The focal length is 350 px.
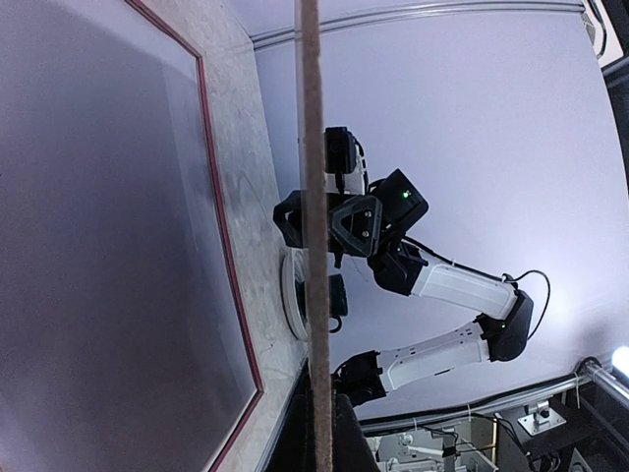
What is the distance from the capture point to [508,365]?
2.513 ft

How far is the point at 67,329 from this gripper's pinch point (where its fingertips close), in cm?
15.2

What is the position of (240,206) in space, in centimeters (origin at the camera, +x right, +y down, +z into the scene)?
(-10.7, -4.2, 48.6)

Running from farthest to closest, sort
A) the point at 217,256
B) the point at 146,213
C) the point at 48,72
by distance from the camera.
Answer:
1. the point at 217,256
2. the point at 146,213
3. the point at 48,72

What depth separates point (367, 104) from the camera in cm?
76.9

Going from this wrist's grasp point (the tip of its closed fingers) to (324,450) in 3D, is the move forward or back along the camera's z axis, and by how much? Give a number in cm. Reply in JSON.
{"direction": "back", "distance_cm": 3.3}

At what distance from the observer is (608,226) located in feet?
2.292

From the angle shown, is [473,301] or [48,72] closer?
[48,72]

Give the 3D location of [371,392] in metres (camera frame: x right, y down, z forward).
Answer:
(0.099, 0.272, 0.560)

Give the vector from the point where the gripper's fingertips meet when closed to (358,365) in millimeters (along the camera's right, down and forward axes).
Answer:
(76, 180, 500)

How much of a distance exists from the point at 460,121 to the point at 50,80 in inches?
31.23

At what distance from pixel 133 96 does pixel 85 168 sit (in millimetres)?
97

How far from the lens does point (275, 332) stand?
537 millimetres

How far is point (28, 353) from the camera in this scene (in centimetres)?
12.4

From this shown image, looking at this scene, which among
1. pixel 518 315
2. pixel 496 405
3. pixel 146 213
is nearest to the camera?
pixel 146 213

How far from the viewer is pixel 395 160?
77.1cm

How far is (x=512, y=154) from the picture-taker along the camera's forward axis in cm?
72.9

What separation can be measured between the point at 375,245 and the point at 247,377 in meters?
0.220

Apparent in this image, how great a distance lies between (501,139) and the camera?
730 millimetres

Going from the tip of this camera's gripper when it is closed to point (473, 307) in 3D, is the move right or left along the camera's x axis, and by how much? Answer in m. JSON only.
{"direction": "right", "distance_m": 0.242}

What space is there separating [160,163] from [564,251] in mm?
893

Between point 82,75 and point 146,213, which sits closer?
point 82,75

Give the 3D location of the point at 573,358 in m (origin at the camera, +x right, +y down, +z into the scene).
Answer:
(0.715, 0.337, 0.736)

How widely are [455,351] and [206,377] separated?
1.352 ft

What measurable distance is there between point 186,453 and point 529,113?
0.932 m

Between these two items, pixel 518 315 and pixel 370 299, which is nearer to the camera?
pixel 518 315

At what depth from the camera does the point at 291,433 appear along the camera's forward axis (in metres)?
0.071
